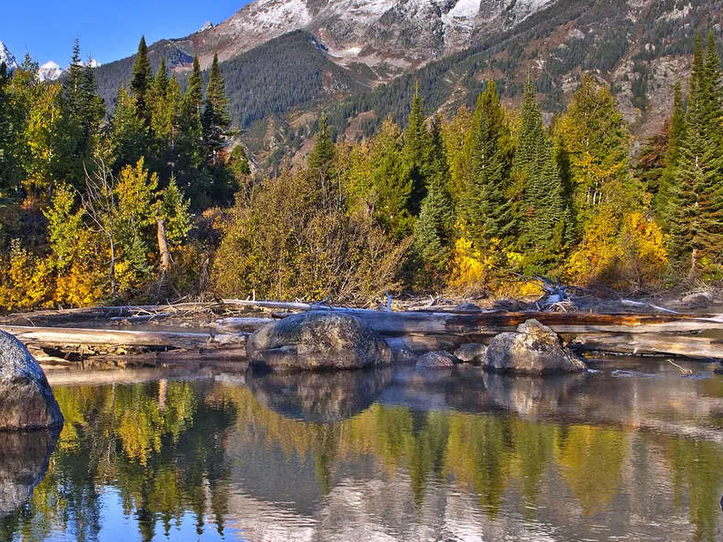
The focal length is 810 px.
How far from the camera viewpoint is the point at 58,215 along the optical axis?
29.2 meters

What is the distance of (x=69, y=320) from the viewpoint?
81.4 feet

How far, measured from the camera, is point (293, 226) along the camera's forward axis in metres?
29.7

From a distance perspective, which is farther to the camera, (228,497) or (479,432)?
(479,432)

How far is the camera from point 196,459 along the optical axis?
9.47 meters

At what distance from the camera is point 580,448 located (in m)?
10.3

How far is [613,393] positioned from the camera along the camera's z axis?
15.0 m

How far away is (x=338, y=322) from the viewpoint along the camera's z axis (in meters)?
18.8

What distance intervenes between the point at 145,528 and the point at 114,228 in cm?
2552

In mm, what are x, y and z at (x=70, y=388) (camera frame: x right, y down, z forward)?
(-5746, 2315, 15420)

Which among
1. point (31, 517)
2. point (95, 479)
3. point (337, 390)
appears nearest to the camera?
point (31, 517)

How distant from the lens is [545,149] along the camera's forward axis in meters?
52.3

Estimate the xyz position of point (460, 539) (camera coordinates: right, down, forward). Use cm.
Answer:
(81, 221, 664)

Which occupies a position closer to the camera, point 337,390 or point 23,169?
point 337,390

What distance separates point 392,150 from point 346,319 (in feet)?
103

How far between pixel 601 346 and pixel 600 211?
3470 centimetres

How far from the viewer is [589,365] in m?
19.4

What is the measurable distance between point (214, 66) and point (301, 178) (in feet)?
151

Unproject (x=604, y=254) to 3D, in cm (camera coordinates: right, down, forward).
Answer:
(1525, -103, 5242)

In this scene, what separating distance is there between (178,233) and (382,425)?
23001 mm

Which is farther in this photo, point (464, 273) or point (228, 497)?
point (464, 273)

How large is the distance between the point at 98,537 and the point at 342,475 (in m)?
2.99

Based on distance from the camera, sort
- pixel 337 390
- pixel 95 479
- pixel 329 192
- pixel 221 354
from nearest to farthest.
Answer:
1. pixel 95 479
2. pixel 337 390
3. pixel 221 354
4. pixel 329 192
